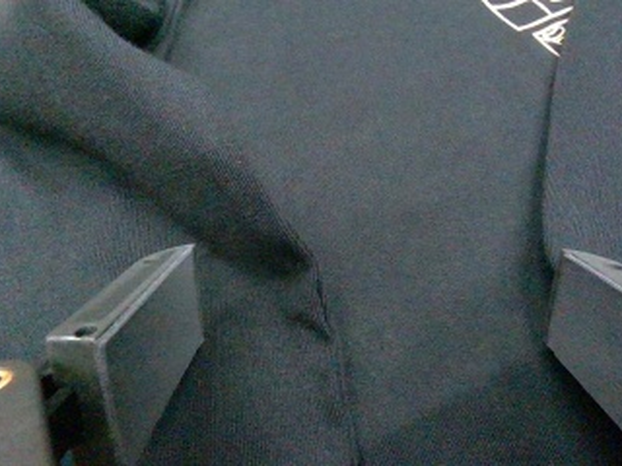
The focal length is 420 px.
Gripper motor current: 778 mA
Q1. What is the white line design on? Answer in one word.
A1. Fabric

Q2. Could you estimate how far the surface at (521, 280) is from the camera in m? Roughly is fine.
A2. 0.11

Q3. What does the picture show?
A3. It shows a close-up of dark, creased fabric with a white printed design at the top right, seen between two metal gripper jaws.

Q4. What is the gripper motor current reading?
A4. 778 mA

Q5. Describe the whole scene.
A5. A dark garment or piece of fabric fills the view, with folds and a seam running through it. Two grey metal gripper jaws reach in from the left and right sides. A bit of white line design shows on the fabric near the top right.

